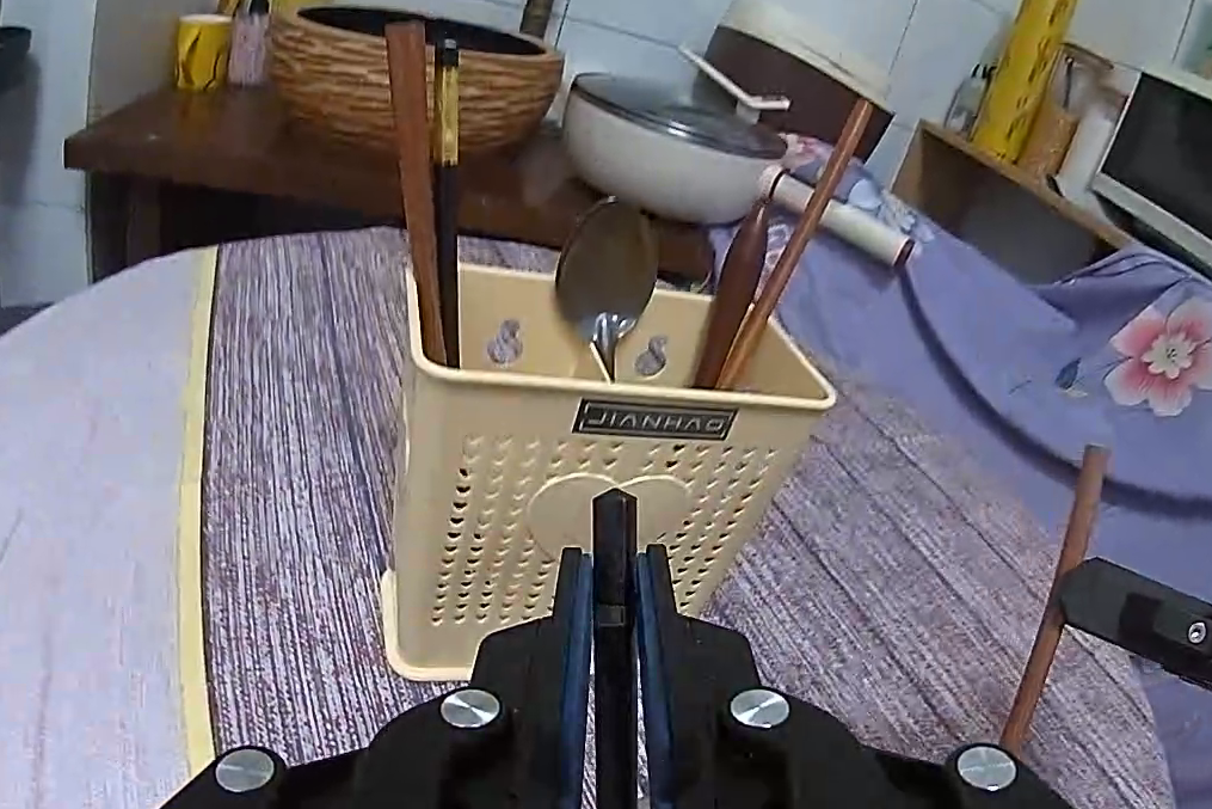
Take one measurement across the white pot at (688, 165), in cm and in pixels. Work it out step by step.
Actual size ≈ 25.3 cm
Opposite edges: (564, 120), (765, 190)
Size in pixels = √((765 − 564)² + (190 − 120)²) = 213 px
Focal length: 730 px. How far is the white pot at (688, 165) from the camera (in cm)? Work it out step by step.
Depth = focal length × actual size ÷ size in pixels = 730 × 25.3 ÷ 213 = 86.7 cm
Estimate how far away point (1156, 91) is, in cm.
81.4
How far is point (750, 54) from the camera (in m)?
0.955
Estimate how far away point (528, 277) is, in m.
0.261
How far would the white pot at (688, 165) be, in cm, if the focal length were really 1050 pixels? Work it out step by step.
Depth = focal length × actual size ÷ size in pixels = 1050 × 25.3 ÷ 213 = 124.7 cm
